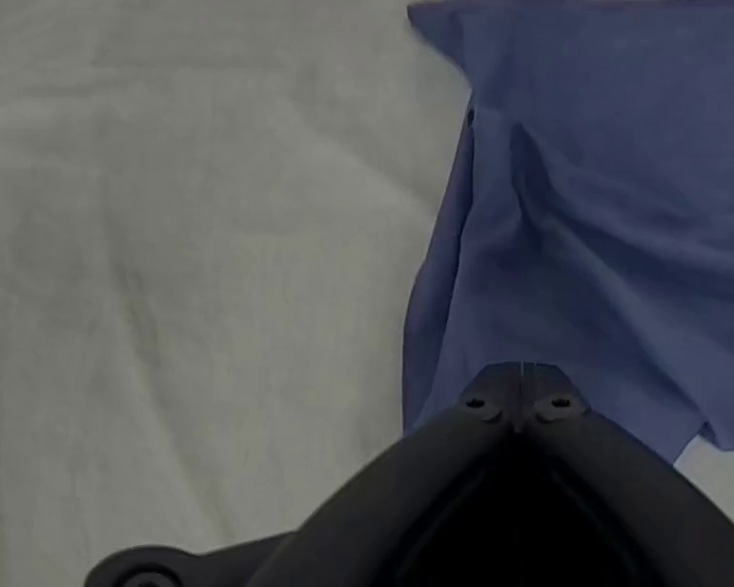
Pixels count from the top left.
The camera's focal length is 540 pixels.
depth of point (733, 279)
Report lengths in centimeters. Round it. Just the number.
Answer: 21
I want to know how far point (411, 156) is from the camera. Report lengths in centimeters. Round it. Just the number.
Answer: 29
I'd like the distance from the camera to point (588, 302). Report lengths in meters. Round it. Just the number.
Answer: 0.23
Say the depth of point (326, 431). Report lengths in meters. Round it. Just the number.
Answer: 0.23
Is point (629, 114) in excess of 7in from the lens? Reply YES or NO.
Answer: YES
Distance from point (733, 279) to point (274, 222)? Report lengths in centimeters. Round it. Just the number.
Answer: 23
